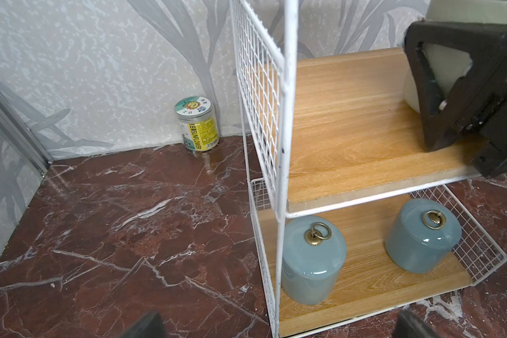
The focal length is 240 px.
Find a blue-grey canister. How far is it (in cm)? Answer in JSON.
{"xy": [424, 235], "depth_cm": 30.7}
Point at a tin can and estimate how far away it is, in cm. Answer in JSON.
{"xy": [196, 115], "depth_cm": 49.7}
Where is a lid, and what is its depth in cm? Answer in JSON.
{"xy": [313, 258], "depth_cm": 27.2}
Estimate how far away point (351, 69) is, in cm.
25.0
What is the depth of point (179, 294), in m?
0.347
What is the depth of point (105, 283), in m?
0.356
